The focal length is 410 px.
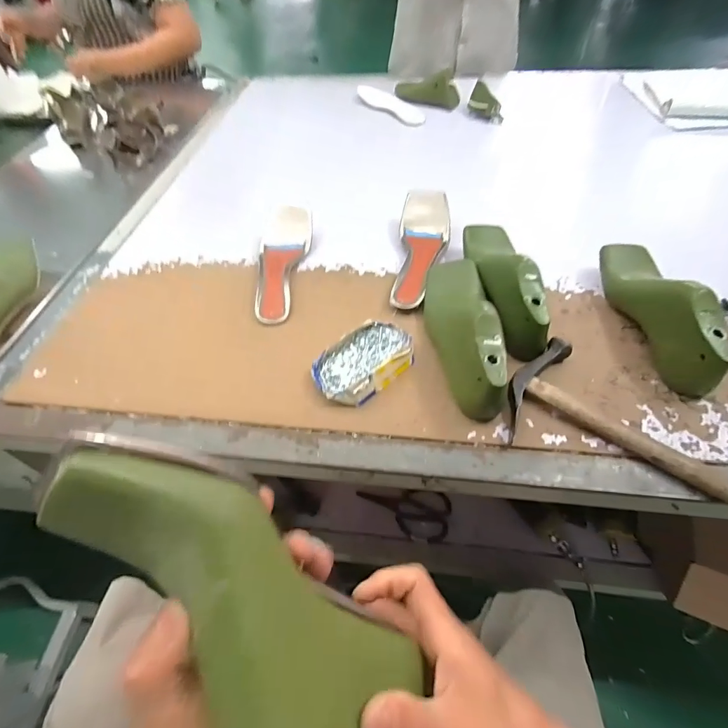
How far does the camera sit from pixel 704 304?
440 mm

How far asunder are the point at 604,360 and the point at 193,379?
1.707 feet

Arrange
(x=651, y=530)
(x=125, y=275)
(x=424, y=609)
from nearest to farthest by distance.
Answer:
(x=424, y=609)
(x=125, y=275)
(x=651, y=530)

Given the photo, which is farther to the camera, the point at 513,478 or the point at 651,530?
the point at 651,530

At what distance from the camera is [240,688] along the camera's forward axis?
0.588ft

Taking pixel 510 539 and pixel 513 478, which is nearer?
pixel 513 478

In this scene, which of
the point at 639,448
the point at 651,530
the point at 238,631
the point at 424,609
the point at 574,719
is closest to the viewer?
the point at 238,631

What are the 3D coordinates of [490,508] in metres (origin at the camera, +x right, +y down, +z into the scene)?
(0.236, 0.269, 0.764)

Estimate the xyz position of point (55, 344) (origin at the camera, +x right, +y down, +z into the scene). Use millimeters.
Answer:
(-432, -27, 574)

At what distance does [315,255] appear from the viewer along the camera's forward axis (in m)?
0.670

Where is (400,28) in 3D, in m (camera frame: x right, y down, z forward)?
(0.104, -0.952, 1.161)

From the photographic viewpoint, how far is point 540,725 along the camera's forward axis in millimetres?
222

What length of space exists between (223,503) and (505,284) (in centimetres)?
42.8

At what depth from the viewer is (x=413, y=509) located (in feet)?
2.577

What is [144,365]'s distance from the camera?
0.541 metres

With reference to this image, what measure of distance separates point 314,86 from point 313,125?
0.169 meters

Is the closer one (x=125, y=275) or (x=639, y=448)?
(x=639, y=448)

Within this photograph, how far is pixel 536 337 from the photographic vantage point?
1.554 feet

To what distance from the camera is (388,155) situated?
3.148 feet

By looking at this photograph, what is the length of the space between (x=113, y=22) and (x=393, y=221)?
3.712ft

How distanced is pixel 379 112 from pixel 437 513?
939 millimetres

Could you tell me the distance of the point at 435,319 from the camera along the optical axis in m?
0.540

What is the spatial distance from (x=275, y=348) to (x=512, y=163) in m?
0.720
